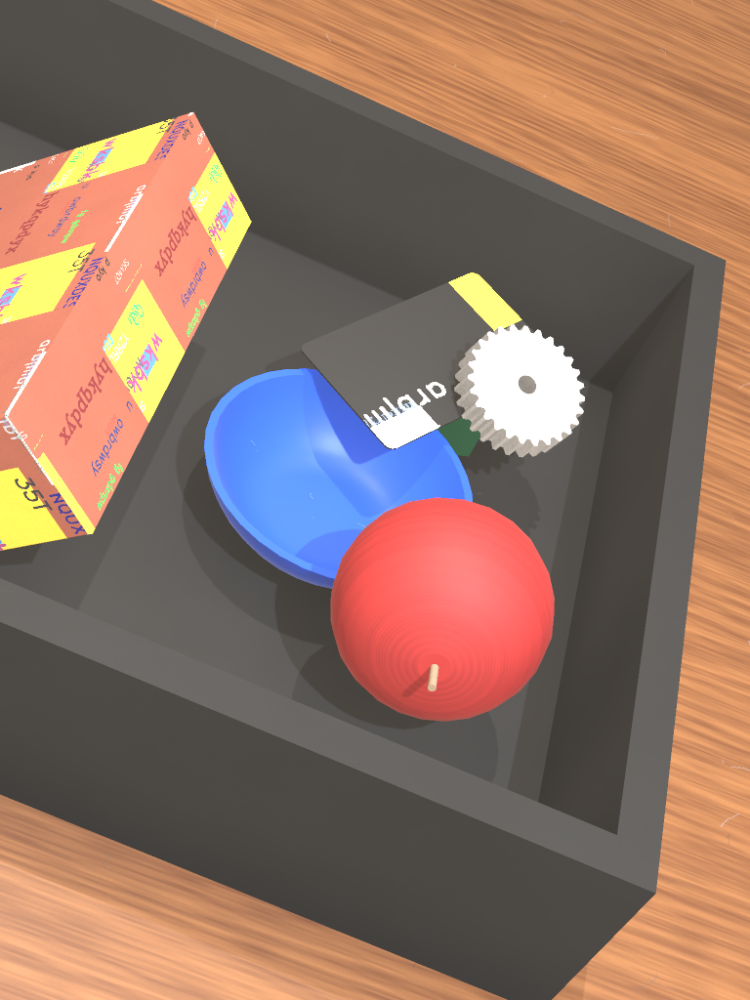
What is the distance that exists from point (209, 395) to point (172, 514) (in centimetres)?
6.2

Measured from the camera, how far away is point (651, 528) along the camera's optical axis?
525 millimetres

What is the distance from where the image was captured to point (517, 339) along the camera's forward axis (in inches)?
22.65

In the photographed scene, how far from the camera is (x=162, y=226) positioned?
51.3 cm

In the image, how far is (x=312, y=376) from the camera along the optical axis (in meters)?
0.575

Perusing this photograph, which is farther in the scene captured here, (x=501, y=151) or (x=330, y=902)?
(x=501, y=151)

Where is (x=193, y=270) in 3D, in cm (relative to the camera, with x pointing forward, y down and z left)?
(52.6, -7.5, 5.9)

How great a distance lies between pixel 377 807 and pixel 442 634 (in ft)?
0.196

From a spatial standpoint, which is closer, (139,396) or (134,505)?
(139,396)

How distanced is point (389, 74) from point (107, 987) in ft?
1.625

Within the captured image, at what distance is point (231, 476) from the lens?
1.817ft

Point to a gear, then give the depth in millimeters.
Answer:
(520,391), 568 millimeters

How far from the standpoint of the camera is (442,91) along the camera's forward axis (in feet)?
2.599

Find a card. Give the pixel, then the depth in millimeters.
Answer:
[410,357], 581 millimeters

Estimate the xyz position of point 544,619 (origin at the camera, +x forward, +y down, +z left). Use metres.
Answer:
(0.476, 0.035, -0.050)

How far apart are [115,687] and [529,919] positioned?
132mm

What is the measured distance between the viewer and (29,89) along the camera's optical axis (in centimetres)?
64.0

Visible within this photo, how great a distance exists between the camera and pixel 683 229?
785 millimetres

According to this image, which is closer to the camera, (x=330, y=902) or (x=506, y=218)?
(x=330, y=902)
